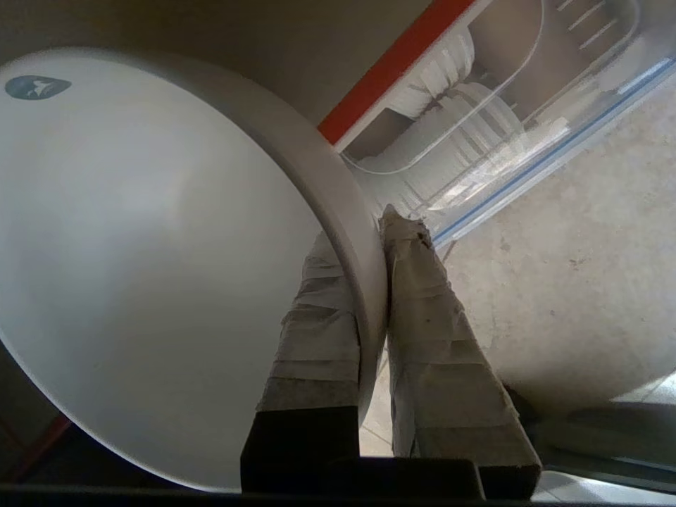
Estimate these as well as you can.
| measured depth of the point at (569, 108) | 0.302 m |
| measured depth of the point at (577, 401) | 0.673 m |
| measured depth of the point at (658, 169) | 0.534 m |
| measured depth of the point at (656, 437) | 0.525 m |
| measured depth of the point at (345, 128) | 0.167 m |
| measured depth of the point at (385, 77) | 0.155 m |
